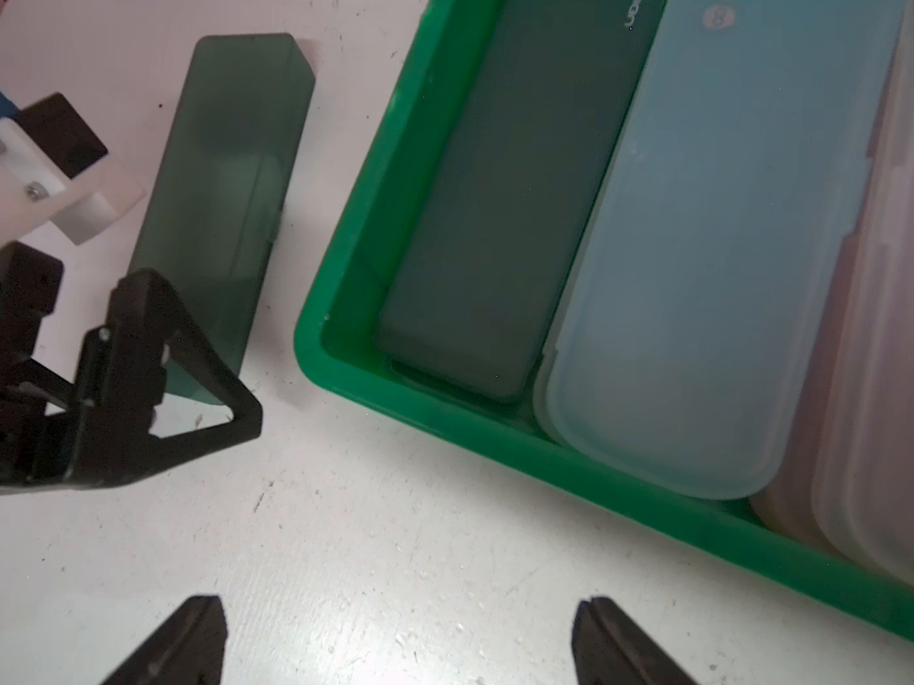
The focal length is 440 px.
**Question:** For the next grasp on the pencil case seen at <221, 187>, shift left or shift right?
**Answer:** left

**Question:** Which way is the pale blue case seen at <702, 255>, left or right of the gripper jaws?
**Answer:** right

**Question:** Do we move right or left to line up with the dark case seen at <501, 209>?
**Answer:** right

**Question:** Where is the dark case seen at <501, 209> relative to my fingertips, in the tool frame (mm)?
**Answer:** right by 37, up by 63 and forward by 139

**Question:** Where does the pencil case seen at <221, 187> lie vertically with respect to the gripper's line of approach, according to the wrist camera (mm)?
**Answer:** up by 66

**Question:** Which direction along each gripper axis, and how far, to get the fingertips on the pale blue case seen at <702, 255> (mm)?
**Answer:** right by 110, up by 51 and forward by 108

